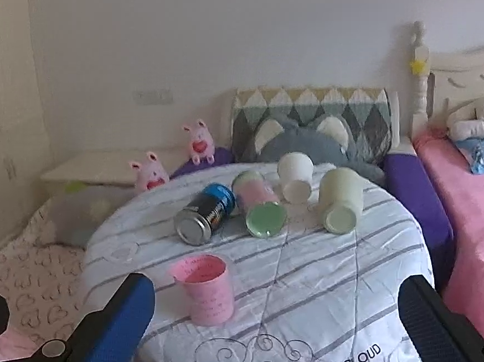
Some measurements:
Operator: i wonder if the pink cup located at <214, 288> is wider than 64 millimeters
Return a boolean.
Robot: False
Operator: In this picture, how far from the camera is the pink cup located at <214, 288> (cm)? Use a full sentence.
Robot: The z-distance from the camera to the pink cup located at <214, 288> is 34.6 centimeters.
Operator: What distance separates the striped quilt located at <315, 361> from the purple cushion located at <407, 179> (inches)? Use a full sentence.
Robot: Between the striped quilt located at <315, 361> and the purple cushion located at <407, 179>, the distance is 32.2 inches.
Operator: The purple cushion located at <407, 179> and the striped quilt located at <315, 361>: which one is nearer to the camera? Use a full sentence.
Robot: The nearer to the camera, of the purple cushion located at <407, 179> and the striped quilt located at <315, 361>, is the striped quilt.
